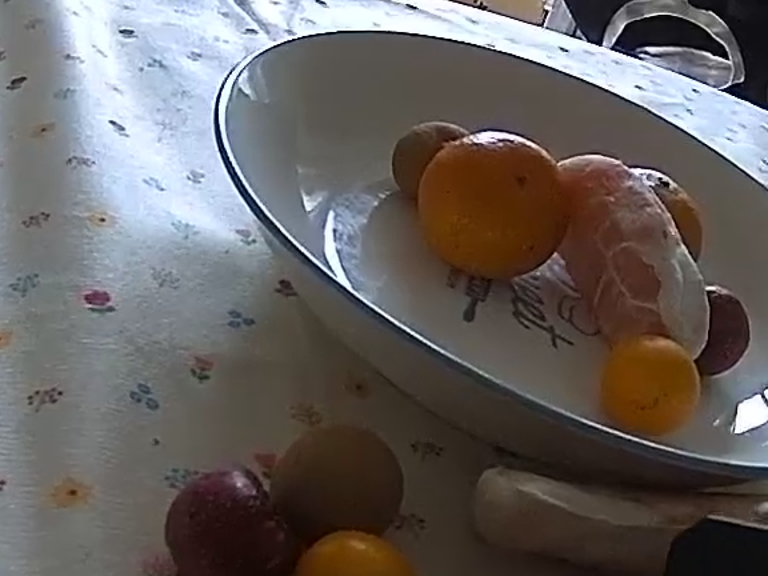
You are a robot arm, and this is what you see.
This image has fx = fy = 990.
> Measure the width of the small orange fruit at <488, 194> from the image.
roughly 41 mm
